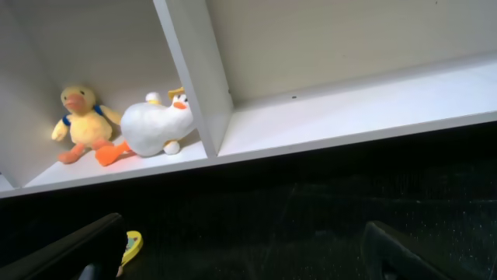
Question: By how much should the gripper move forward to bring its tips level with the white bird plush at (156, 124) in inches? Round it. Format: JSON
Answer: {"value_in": 9}

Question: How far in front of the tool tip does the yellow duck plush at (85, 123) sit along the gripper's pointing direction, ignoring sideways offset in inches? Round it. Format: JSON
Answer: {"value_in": 12}

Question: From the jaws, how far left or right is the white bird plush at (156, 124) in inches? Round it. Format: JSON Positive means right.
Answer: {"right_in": -5}

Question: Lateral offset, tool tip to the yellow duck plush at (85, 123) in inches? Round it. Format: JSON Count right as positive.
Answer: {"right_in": -11}

